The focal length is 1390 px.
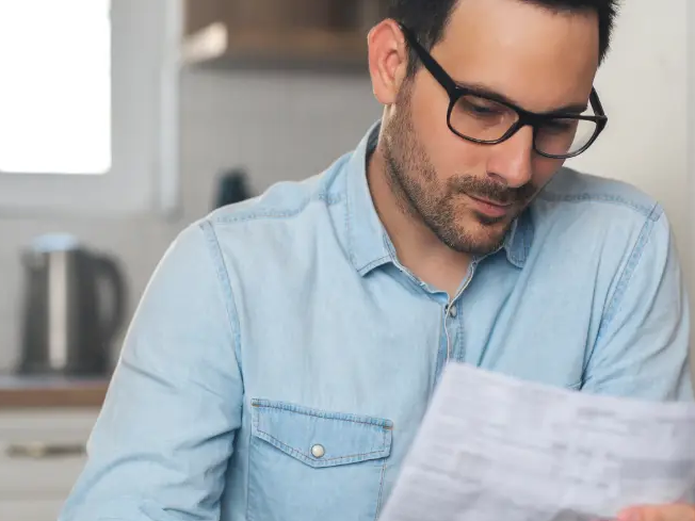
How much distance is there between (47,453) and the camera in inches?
112

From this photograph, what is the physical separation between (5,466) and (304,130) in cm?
126

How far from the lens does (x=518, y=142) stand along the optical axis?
130cm

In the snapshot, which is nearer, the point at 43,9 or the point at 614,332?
the point at 614,332

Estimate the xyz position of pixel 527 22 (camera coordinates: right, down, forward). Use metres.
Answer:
(0.16, -0.22, 1.28)

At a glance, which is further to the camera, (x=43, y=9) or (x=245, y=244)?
(x=43, y=9)

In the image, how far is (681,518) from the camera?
3.06ft

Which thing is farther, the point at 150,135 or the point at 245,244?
the point at 150,135

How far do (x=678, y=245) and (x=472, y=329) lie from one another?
557mm

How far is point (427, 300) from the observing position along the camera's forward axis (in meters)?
1.45

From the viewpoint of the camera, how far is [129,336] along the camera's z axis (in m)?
1.37

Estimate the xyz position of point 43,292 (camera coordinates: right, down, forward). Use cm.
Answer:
(-72, 8, 323)

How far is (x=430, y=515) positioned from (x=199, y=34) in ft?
8.76

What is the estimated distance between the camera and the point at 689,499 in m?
0.99

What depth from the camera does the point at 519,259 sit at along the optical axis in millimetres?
1478

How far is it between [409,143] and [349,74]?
229cm

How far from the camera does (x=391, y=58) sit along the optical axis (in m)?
1.45

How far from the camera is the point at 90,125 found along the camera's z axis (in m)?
3.55

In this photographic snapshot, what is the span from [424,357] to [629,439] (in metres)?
0.58

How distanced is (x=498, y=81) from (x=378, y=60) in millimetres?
212

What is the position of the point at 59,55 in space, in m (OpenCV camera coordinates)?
(-0.74, -0.53, 3.54)
